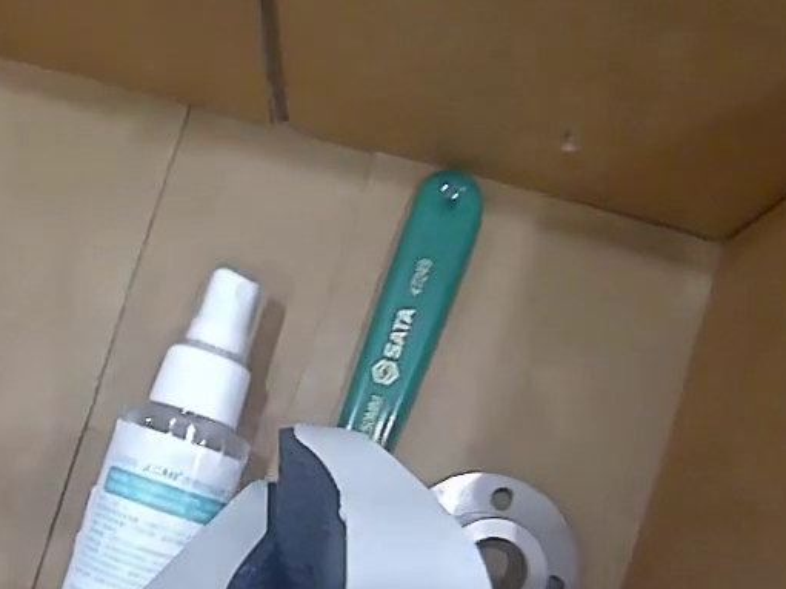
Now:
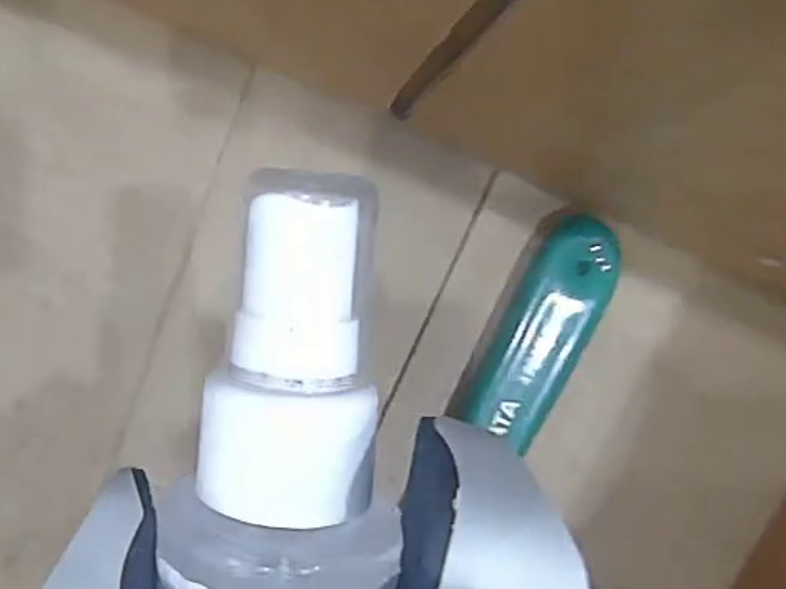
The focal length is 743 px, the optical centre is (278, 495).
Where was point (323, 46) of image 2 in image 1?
[214, 56]
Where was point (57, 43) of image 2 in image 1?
[52, 110]
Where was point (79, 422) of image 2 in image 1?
[61, 377]
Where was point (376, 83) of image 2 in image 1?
[258, 83]
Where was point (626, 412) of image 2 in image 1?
[516, 326]
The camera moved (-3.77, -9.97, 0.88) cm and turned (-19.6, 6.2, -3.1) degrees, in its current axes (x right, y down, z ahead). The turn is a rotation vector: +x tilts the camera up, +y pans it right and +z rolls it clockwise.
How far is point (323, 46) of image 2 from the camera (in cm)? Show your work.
Same point in image 1: (214, 56)
Lens distortion: too large to triangulate
Estimated depth ≈ 14.0 cm
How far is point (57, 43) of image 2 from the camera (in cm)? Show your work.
Same point in image 1: (52, 110)
Lens distortion: too large to triangulate
Estimated depth ≈ 16.6 cm
